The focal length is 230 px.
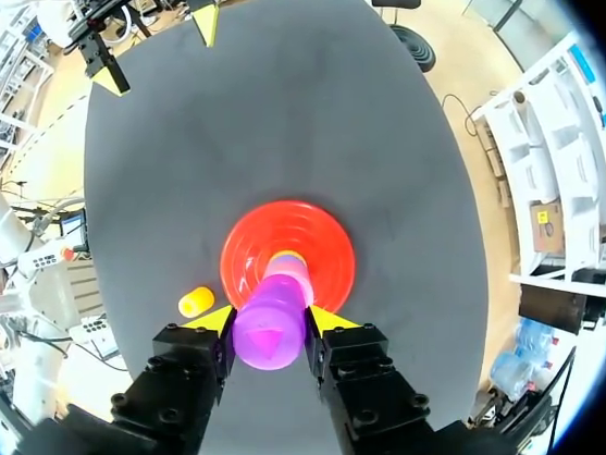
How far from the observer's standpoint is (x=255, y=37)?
1.012 ft

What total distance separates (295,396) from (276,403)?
0.108 ft

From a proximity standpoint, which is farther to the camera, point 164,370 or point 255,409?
point 255,409

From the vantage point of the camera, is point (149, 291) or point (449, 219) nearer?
point (149, 291)

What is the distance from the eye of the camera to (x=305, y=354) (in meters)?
0.292

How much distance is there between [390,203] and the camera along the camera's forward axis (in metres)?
0.304

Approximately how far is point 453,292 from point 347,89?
0.359 m

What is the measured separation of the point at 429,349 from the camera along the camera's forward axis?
0.298 meters

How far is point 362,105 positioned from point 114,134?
437 millimetres

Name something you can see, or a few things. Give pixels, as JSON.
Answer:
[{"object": "purple cylinder", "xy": [268, 334]}]

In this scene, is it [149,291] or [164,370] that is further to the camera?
[149,291]

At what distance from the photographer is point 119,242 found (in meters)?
0.286

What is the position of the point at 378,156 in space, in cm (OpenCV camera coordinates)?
(10.9, -10.1, 30.7)

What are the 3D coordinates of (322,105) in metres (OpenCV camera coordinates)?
(0.033, -0.181, 0.307)

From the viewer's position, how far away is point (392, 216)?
30.4 cm

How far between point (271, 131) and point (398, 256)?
0.820 ft

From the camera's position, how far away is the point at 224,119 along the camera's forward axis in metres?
0.301

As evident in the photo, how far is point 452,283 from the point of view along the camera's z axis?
0.303m
